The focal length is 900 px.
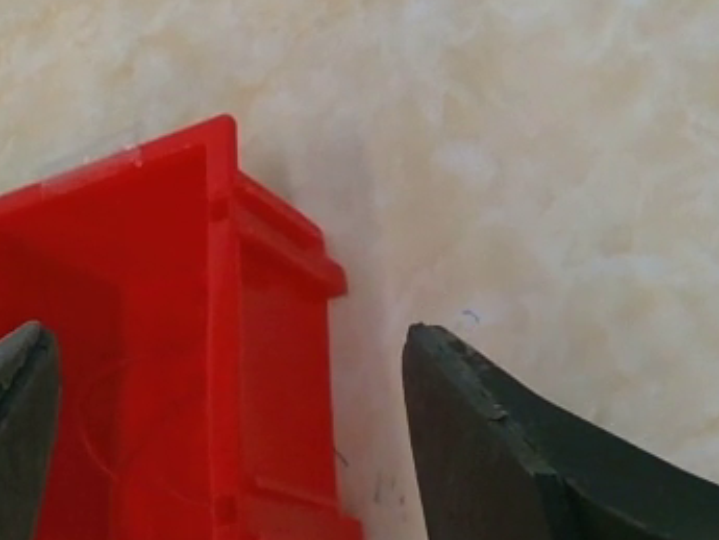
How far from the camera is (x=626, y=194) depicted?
0.975 ft

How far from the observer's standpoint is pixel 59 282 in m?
0.348

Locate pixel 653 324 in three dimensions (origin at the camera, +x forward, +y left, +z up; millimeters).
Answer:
(281, -86, -16)

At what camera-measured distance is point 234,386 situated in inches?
9.83

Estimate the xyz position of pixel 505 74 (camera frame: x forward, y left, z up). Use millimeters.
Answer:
(333, -52, 72)

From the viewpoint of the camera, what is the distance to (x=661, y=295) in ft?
0.926

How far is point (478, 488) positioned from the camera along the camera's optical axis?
0.108 meters

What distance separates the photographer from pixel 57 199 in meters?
0.310

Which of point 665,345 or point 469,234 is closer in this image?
point 665,345

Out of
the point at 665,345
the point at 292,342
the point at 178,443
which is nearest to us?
the point at 665,345

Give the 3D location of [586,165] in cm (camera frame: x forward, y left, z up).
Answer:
(30.7, -7.4, 3.5)

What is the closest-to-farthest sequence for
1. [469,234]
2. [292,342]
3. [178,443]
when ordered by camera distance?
[292,342] < [469,234] < [178,443]

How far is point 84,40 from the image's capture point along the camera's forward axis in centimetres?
46.1

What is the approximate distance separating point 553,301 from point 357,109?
11.5cm

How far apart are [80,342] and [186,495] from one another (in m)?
0.074

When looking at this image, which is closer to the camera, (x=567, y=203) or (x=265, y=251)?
(x=265, y=251)

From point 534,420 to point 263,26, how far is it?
328 millimetres

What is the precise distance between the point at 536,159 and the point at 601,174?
0.023 m

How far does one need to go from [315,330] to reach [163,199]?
7.1cm

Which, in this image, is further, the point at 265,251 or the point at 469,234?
the point at 469,234

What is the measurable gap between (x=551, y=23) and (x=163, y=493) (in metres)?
0.225

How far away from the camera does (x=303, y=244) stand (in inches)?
12.31

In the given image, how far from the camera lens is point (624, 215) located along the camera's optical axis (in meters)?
0.295
